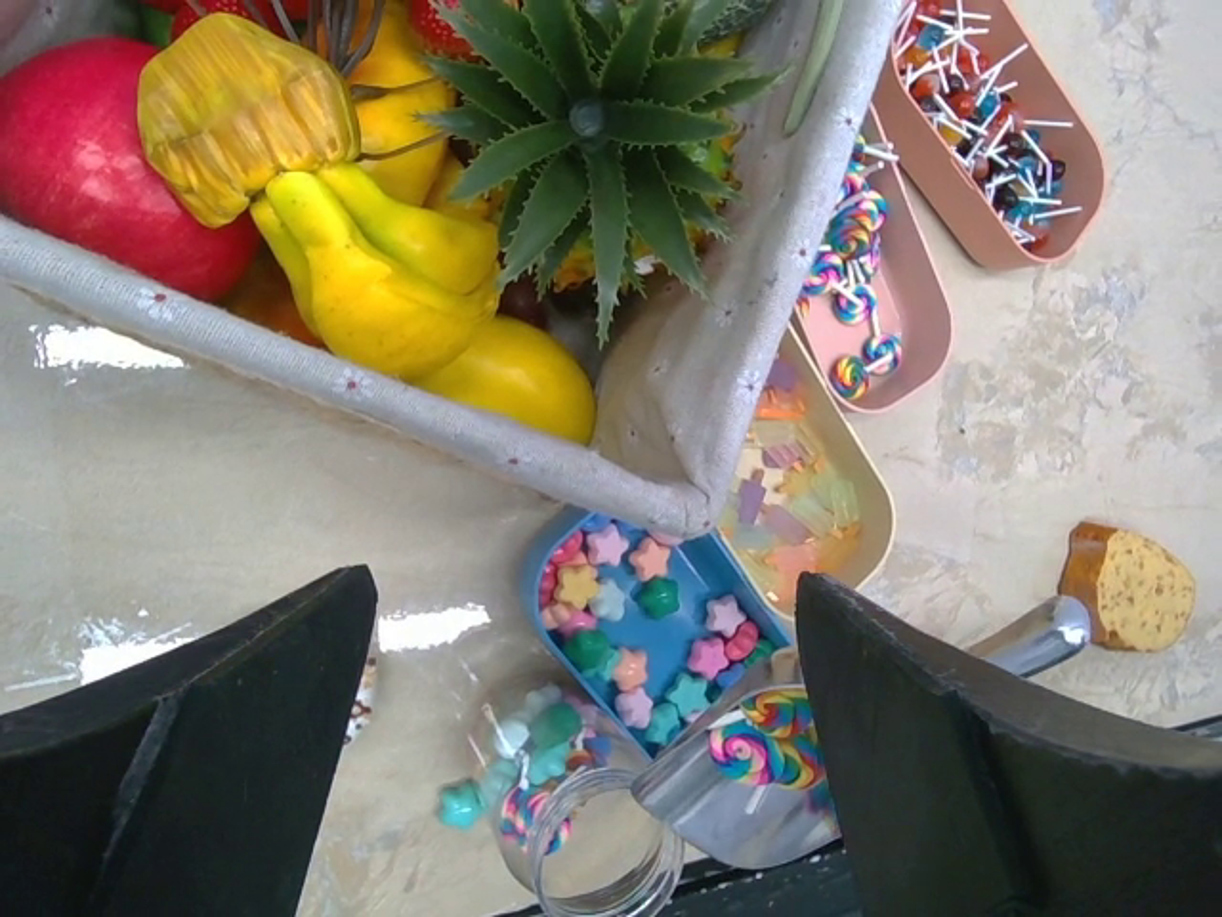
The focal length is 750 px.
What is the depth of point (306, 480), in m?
0.35
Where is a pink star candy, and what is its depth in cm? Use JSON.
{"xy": [604, 545], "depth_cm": 39.2}
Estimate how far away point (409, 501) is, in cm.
37.2
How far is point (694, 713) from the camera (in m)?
0.42
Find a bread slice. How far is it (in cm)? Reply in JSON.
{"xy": [1138, 593], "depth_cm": 53.9}
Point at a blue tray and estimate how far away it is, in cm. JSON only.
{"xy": [707, 574], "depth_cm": 42.4}
